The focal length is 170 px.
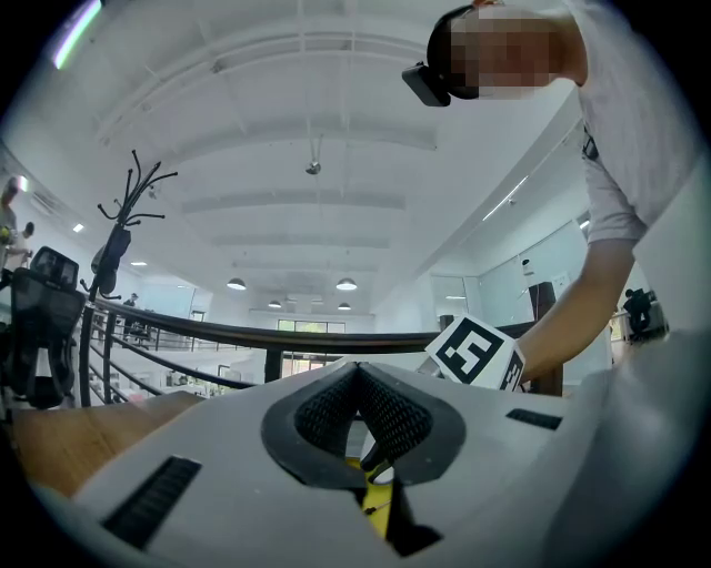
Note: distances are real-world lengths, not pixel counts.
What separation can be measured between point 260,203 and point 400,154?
127.92 inches

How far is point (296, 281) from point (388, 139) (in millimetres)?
6227

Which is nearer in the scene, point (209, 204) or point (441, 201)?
point (441, 201)

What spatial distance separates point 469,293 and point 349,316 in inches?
206.66

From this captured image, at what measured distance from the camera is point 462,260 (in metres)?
4.222

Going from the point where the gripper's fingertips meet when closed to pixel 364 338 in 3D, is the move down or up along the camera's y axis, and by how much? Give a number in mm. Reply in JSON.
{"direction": "down", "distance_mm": 147}

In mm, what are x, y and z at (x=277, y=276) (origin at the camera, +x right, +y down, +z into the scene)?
(-3299, -294, 6597)

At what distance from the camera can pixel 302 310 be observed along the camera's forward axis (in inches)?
299.21

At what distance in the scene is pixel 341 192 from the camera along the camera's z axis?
334.8 cm

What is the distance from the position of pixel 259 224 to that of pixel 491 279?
21.167 ft

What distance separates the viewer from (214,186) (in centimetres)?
286.3

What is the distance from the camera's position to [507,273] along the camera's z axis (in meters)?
3.162

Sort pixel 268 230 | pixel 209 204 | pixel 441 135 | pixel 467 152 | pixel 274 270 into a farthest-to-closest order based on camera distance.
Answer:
pixel 274 270
pixel 268 230
pixel 209 204
pixel 441 135
pixel 467 152

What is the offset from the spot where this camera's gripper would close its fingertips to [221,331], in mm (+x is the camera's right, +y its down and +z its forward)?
(-557, 140, 453)

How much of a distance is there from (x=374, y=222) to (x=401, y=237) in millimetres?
830

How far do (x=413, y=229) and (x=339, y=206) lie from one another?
5.973 ft

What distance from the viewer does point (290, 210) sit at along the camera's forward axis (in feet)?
12.579

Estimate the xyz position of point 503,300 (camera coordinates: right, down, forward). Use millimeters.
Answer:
(3494, 387, 3233)

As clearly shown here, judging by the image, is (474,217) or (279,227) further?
(279,227)

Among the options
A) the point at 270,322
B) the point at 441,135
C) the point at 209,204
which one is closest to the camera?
the point at 441,135

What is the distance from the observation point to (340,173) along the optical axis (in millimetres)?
2988

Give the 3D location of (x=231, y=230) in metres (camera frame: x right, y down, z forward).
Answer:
(-3.784, -1.632, 4.282)

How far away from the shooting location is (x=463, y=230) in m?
2.043

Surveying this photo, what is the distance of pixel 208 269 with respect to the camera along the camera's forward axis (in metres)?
5.097

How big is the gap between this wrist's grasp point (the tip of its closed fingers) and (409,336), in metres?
0.562

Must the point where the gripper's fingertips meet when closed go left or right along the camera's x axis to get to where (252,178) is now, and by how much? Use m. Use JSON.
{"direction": "left", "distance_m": 2.205}

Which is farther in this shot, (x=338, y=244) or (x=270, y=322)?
(x=270, y=322)
